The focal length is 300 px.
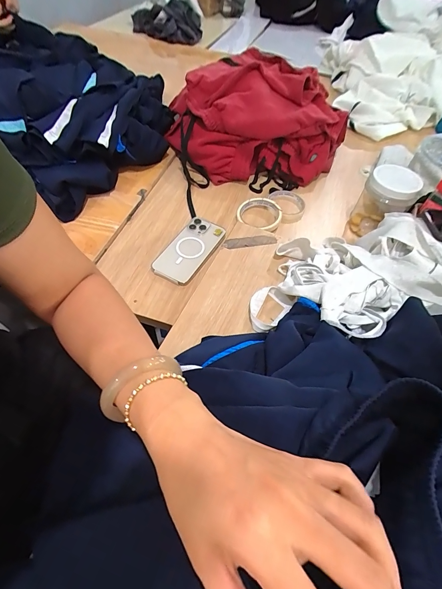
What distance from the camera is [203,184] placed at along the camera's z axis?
71.2 cm

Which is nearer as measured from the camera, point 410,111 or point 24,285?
point 24,285

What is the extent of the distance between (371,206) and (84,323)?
2.191ft

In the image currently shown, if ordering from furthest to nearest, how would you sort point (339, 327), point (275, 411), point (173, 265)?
point (173, 265) → point (339, 327) → point (275, 411)

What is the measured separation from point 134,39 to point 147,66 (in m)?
0.11

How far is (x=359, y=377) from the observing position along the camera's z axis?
0.31m

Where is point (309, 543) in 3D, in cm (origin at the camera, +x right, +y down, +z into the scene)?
(4.2, 11.8, 14.3)

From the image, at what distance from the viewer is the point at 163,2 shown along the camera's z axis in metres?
1.21

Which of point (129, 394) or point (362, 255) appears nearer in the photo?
point (129, 394)

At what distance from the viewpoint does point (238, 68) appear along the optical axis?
702 mm

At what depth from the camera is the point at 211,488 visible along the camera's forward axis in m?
0.16

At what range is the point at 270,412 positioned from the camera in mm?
263

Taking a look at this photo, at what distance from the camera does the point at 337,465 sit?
18.7 cm

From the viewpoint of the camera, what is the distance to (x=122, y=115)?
64.2 cm

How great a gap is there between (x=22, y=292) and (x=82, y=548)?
0.21 metres

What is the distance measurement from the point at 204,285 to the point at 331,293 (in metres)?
0.19

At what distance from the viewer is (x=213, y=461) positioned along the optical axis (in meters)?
0.18

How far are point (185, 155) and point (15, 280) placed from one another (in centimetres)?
56.2

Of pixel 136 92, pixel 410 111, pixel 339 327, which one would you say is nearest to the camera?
pixel 339 327

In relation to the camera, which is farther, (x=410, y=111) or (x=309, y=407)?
(x=410, y=111)

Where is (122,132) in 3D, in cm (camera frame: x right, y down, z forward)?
(-20.6, -33.8, 63.3)

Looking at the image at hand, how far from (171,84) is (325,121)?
2.599 ft

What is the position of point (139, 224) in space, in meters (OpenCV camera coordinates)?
(-0.166, -0.141, 0.613)
